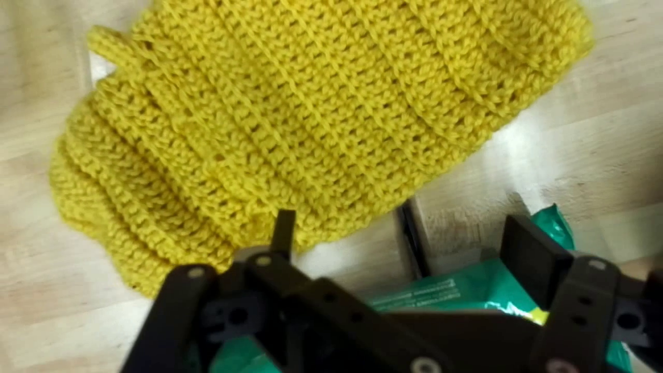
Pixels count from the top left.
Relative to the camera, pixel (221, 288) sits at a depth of 0.111m.
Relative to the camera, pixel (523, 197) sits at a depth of 0.207m.
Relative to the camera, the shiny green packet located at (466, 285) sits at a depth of 0.179m.
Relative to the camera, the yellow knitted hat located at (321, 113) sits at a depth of 0.192m.
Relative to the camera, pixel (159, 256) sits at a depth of 0.200m.
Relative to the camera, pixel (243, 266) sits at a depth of 0.119m.
